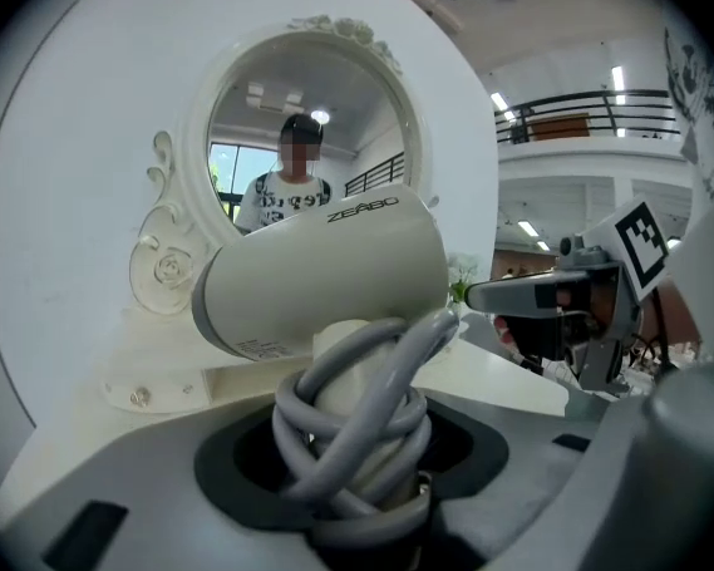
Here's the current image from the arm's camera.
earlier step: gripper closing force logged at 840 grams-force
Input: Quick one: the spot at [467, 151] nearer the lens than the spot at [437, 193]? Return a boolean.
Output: False
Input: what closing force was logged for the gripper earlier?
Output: 840 grams-force
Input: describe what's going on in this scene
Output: a pale hair dryer with its thick cord wrapped around the handle is up close to the camera, in front of a white vanity with an ornate oval mirror. the mirror shows a person in a white printed top, with their face blurred out. off to the right there's a device with a black and white square marker, and a balcony with black railings in the background.
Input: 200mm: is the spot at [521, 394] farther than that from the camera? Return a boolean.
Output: True
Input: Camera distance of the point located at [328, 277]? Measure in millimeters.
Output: 95mm.
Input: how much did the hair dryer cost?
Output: can't tell the price from a photo.
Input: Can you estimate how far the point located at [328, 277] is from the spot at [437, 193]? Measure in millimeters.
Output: 534mm.
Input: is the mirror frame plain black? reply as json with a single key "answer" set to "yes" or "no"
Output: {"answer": "no"}
